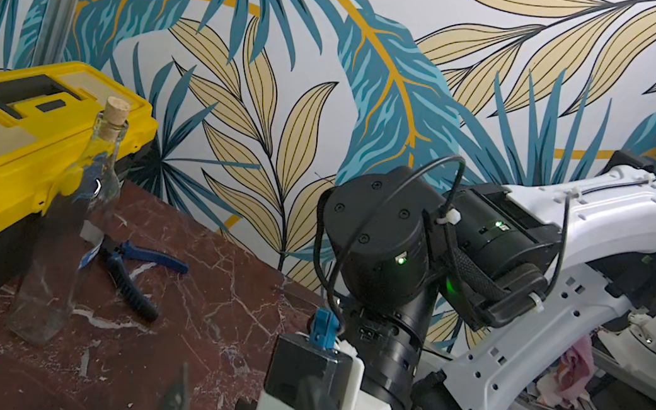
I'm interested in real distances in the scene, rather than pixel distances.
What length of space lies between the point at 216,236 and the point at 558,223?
57.0 cm

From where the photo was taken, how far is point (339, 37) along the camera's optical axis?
2.269ft

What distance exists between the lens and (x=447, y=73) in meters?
0.716

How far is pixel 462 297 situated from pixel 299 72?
0.498 m

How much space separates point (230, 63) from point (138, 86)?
7.36 inches

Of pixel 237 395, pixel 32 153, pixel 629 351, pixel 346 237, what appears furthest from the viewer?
pixel 629 351

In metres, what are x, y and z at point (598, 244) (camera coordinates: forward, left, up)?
(0.409, -0.218, -0.027)

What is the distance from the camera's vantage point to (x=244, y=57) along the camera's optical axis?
70.6cm

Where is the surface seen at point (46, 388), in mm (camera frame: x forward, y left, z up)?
(407, 288, -178)

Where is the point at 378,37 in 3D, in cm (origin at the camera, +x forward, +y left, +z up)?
(69.2, -7.8, 25.6)

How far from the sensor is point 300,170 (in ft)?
2.581

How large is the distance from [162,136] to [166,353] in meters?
0.399

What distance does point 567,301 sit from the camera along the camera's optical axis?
511 millimetres

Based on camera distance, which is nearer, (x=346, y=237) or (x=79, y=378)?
(x=346, y=237)

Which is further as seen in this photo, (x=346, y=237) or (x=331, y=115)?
(x=331, y=115)

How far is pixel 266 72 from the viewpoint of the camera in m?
0.715

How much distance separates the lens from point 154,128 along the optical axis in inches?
24.58

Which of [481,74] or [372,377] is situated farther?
[481,74]

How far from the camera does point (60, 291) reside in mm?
405

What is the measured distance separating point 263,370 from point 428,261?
0.390m

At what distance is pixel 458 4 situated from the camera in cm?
67.4

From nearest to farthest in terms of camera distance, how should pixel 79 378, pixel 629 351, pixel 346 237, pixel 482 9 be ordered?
pixel 346 237, pixel 79 378, pixel 482 9, pixel 629 351

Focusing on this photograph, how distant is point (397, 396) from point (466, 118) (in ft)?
1.804
